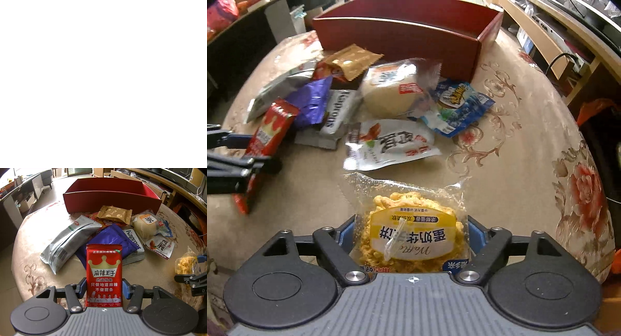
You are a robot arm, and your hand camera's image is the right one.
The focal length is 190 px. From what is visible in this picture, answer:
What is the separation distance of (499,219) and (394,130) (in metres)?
0.129

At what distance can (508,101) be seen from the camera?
0.691 ft

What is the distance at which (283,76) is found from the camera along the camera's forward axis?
0.628 ft

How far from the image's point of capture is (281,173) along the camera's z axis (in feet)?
0.582

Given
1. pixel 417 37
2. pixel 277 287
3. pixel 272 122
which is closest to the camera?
pixel 277 287

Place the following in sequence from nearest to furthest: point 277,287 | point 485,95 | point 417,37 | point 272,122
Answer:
point 277,287 → point 272,122 → point 417,37 → point 485,95

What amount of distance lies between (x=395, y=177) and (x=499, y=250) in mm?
122

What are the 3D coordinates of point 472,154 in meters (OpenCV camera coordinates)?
(0.057, -0.021, 0.184)

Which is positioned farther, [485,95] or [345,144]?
[485,95]

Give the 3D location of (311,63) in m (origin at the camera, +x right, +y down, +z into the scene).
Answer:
(-0.140, -0.153, 0.204)

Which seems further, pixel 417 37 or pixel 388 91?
pixel 417 37

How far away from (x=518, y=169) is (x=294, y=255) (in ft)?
0.641

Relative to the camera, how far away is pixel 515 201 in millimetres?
164

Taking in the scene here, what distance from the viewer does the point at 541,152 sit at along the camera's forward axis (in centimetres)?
18.3

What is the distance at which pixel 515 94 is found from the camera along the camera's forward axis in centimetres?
21.6

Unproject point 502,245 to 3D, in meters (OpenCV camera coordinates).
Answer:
(0.038, 0.031, 0.074)

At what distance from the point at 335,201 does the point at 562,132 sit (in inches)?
11.09

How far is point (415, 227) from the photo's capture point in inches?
3.91

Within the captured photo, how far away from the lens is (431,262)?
10.1 centimetres

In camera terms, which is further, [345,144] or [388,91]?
[345,144]

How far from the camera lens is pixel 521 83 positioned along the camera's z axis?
0.226m

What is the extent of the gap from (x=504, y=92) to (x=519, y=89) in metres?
0.028

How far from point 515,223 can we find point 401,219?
0.381ft
